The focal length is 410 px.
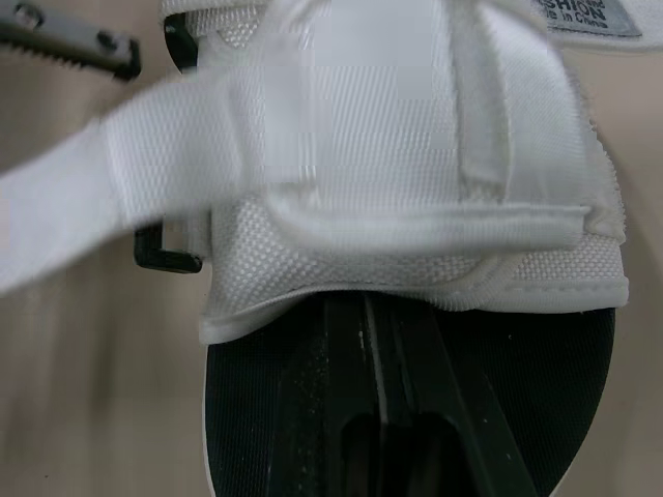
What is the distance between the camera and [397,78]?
0.065 meters

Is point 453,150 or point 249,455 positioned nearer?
point 453,150

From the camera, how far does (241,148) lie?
0.065 m

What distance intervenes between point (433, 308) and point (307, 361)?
0.026m

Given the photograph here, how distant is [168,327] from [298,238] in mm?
55

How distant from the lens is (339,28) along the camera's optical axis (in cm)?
6.8

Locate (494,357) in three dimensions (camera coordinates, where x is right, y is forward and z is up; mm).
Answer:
(35, 86, -23)

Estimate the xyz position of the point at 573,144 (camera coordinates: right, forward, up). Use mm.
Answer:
(44, 72, 19)

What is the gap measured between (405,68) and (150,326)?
8.4 cm

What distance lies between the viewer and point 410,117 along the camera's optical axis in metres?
0.064

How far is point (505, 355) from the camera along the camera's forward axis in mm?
87

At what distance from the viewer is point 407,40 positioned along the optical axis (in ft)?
0.217

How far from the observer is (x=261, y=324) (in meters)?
0.078

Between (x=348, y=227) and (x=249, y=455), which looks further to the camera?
(x=249, y=455)

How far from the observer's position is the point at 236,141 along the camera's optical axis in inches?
2.58

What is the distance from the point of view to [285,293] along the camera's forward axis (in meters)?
0.069

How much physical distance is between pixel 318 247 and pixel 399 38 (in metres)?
0.037

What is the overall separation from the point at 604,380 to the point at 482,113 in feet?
0.215

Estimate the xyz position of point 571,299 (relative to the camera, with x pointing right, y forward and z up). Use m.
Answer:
(0.049, 0.082, -0.010)
